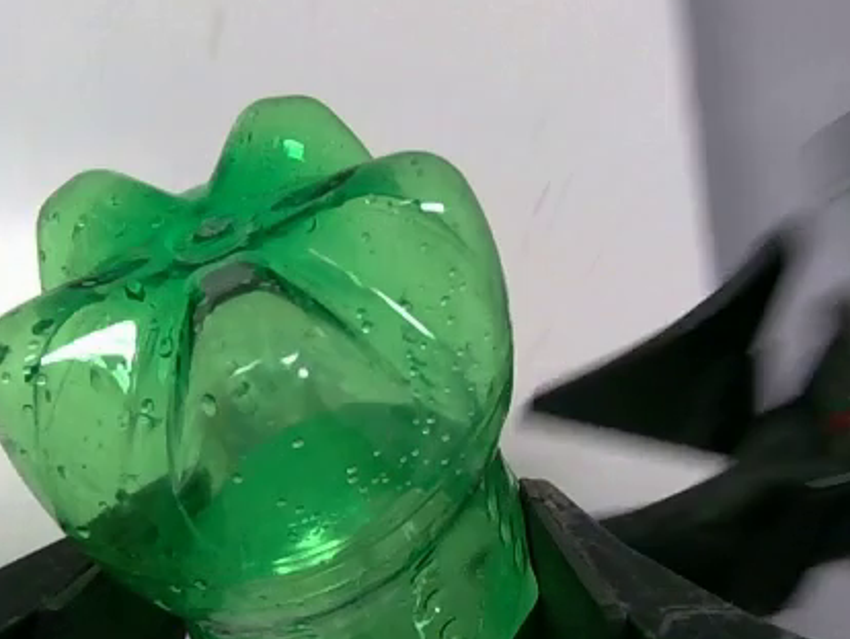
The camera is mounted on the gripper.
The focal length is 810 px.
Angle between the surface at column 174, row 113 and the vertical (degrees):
90
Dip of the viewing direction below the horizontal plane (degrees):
56
